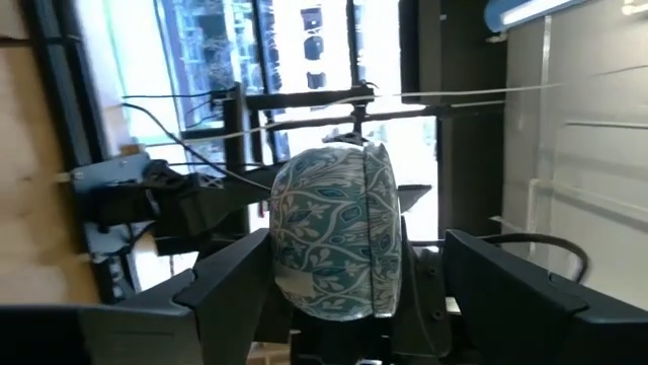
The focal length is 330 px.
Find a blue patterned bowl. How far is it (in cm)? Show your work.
Location: (334, 201)
Edges: (335, 143), (335, 320)
Size in pixels = 320 − 143 = 177 px
True size ≈ 5.5 cm
Depth = focal length × true size ÷ size in pixels = 330 × 5.5 ÷ 177 = 10.3 cm
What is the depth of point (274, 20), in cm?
284.3
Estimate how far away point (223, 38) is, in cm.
281.9
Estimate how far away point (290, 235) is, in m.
0.10
